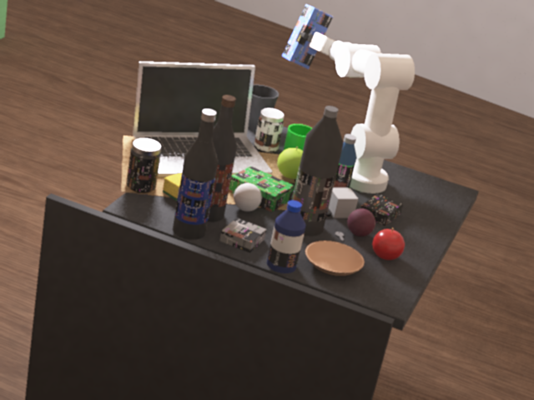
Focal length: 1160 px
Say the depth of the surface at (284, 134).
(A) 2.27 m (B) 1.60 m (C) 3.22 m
(C)
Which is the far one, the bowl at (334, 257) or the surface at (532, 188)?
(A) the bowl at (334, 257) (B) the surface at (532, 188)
(B)
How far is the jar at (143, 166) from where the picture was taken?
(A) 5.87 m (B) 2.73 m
(B)
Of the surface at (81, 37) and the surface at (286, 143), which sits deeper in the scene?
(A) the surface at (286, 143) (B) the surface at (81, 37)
(B)
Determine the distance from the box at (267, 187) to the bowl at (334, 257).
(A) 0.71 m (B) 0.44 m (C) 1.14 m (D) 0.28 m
(D)
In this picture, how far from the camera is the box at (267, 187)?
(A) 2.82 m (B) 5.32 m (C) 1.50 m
(A)
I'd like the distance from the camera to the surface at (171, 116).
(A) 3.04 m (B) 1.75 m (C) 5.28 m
(A)
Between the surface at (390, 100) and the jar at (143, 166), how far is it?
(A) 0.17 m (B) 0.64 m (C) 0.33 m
(B)
